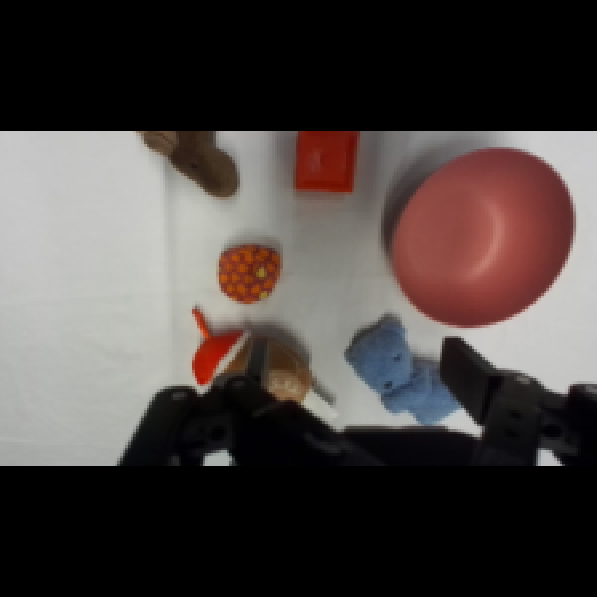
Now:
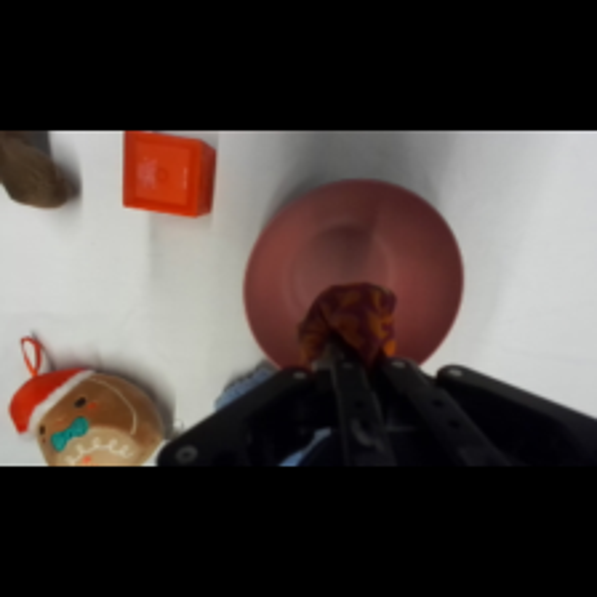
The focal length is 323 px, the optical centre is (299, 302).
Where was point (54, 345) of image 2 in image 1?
[212, 315]
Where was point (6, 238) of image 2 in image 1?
[180, 228]
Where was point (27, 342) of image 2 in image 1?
[194, 313]
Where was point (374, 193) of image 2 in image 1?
[495, 158]
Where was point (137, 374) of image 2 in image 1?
[280, 334]
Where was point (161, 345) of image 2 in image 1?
[300, 307]
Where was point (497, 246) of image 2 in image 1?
[587, 196]
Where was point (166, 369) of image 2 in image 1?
[304, 328]
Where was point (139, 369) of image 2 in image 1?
[282, 329]
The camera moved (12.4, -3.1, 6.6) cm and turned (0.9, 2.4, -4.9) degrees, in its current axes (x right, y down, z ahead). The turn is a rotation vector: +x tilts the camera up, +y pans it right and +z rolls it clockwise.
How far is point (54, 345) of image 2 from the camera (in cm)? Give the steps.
In image 1: (212, 315)
Lens distortion: small
Corrected for the turn = (212, 315) rotated by (-0.9, -2.4, 4.9) degrees = (196, 312)
Parallax in x = 196 - 54 = 142 px
Pixels from centre = 196 - 299 = -103 px
Depth = (focal length · move right - pixels from centre · move ahead) / parallax = (323 · 12.4 - (-103) · 6.6) / 142 = (4005.2 - (-679.8)) / 142 = 4685 / 142 = 33.0 cm
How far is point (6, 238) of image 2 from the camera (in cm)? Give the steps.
In image 1: (180, 228)
Lens distortion: small
Corrected for the turn = (180, 228) rotated by (-0.9, -2.4, 4.9) degrees = (172, 222)
Parallax in x = 172 - 6 = 166 px
Pixels from centre = 172 - 299 = -127 px
Depth = (focal length · move right - pixels from centre · move ahead) / parallax = (323 · 12.4 - (-127) · 6.6) / 166 = (4005.2 - (-838.2)) / 166 = 4843.4 / 166 = 29.2 cm
